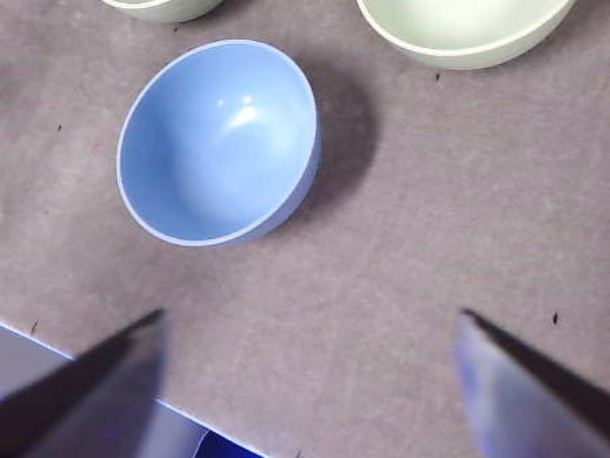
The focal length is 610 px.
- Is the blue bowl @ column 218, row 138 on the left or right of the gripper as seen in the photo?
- Left
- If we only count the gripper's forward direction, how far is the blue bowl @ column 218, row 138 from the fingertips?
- Around 12.3 in
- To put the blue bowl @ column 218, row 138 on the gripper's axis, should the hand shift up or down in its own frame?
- Down
